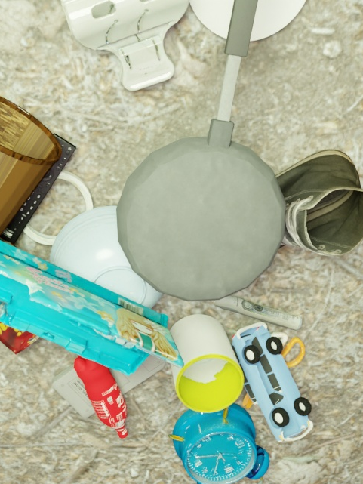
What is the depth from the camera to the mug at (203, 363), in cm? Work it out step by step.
Edge pixels: (207, 315), (207, 412)
Physical size parallel to the image plane: about 12.3 cm
Size in pixels = 412 - 315 = 97 px
Focal length: about 690 px
Distance from the camera = focal length * physical size / size in pixels = 690 * 12.3 / 97 = 87.5 cm
